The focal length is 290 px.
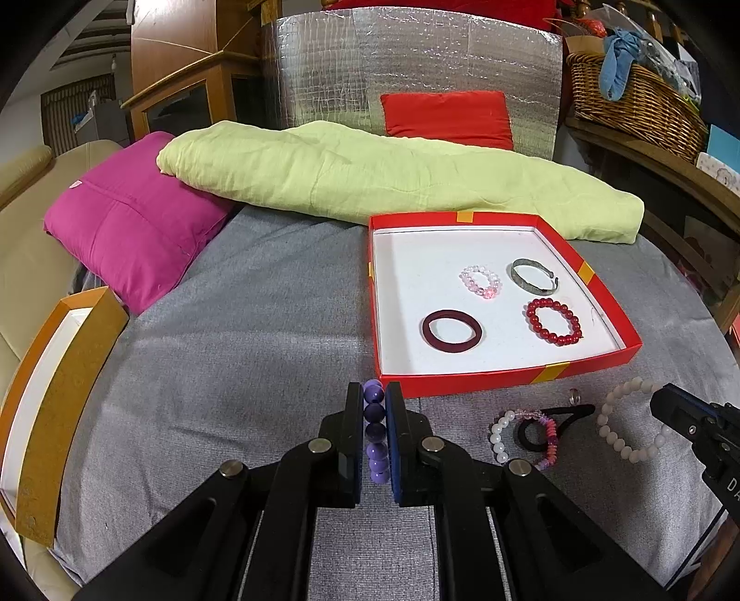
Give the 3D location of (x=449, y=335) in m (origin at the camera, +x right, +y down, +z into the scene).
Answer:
(0.071, 0.016, 0.242)

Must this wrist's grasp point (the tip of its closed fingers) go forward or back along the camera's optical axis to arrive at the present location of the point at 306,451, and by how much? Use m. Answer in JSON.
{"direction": "back", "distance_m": 0.056}

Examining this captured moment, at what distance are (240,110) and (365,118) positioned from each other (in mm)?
417

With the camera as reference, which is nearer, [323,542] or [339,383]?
[323,542]

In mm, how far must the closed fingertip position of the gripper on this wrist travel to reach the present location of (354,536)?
98

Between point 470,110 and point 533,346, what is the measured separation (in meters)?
0.821

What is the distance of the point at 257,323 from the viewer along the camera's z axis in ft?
0.892

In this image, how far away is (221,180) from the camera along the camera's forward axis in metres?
0.344

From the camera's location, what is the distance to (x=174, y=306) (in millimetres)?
299

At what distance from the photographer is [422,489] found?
66 millimetres

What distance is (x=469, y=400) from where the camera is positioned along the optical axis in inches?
7.87

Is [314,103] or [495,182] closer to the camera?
[495,182]

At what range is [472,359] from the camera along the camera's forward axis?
0.222m

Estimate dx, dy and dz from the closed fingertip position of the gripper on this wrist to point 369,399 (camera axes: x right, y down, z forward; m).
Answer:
(0.000, 0.001, -0.012)

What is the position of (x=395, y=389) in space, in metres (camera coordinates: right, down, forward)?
(0.010, 0.029, 0.110)

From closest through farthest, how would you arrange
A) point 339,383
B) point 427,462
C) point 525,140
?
1. point 427,462
2. point 339,383
3. point 525,140

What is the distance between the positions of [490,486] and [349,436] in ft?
0.148

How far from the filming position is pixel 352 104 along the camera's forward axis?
760 mm

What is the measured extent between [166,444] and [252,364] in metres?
0.111

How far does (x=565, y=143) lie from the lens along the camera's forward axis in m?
0.744

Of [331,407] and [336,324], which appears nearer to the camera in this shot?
[331,407]

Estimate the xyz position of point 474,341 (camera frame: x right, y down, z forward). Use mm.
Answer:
(90, 22, 231)

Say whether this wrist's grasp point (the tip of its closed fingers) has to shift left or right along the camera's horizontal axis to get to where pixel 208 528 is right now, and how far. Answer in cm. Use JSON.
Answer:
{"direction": "left", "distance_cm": 3.5}

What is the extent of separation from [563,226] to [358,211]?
1.093ft

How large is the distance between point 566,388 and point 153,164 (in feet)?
2.144

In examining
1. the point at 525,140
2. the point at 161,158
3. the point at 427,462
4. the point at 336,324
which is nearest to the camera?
the point at 427,462

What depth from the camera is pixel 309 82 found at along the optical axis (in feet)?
2.274
